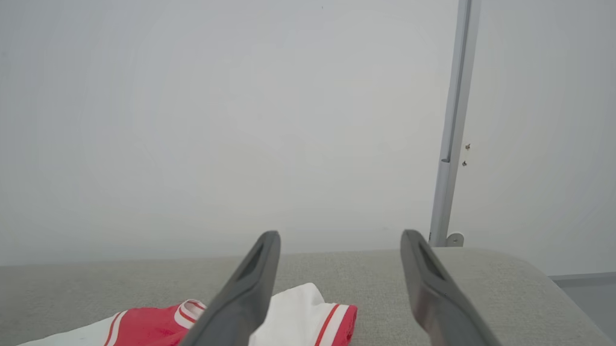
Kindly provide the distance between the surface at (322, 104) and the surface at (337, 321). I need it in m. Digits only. 0.397
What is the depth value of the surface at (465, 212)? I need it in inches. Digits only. 27.5
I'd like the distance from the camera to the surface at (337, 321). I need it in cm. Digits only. 26.3
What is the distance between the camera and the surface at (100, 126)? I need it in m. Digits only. 0.581
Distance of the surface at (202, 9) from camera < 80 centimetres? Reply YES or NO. YES
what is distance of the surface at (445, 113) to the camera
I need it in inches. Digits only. 22.1
